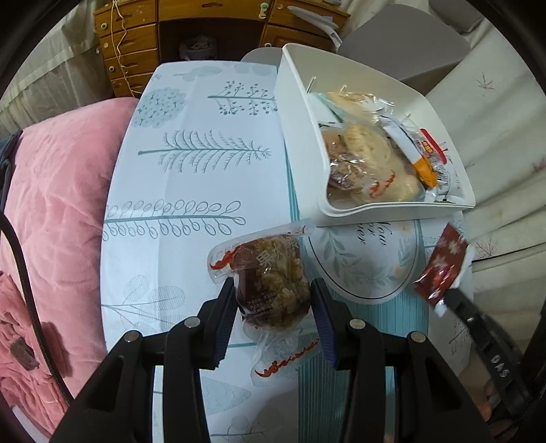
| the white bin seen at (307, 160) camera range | 0.19 metres |
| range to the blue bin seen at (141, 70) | blue bin not visible |
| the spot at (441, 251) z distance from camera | 0.16 metres |
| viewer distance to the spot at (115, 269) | 0.17 metres |
